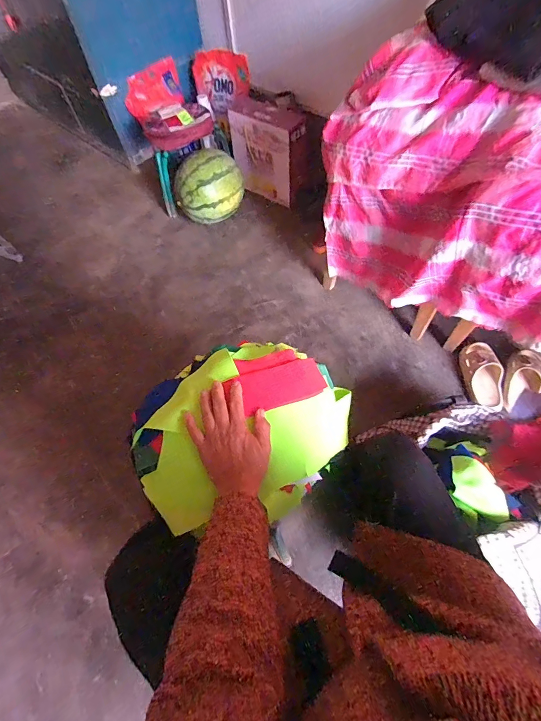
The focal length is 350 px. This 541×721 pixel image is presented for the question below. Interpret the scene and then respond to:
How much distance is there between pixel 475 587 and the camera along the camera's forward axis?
41.2 cm

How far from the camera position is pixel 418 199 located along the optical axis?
78.9cm

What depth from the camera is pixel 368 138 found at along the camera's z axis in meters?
0.804

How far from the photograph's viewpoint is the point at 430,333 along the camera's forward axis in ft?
3.632

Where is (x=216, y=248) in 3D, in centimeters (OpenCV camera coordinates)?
(-21.2, -43.8, 137.8)

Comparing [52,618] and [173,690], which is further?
[52,618]

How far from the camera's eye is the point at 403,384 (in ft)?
3.472

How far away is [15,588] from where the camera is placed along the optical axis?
81.3 cm

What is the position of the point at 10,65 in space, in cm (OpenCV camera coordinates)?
(-128.3, -145.9, 174.3)

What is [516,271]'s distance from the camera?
666mm

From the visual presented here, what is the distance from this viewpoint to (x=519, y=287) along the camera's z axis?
67.8 cm

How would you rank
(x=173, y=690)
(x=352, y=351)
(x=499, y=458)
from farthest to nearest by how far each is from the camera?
1. (x=352, y=351)
2. (x=499, y=458)
3. (x=173, y=690)

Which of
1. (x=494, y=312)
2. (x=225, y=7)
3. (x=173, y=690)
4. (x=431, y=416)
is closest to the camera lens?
(x=173, y=690)

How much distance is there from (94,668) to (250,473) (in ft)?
2.190

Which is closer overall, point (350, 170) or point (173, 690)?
point (173, 690)

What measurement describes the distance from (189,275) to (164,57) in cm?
95.6

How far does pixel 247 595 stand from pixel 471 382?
900 mm

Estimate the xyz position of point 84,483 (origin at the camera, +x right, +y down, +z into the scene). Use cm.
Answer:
(-50.3, 33.3, 95.2)

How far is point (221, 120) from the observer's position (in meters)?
1.578

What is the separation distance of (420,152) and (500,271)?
0.309 meters

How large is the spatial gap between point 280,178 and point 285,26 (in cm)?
50.2

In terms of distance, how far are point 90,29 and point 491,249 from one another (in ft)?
5.167

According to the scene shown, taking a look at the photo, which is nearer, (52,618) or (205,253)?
(52,618)
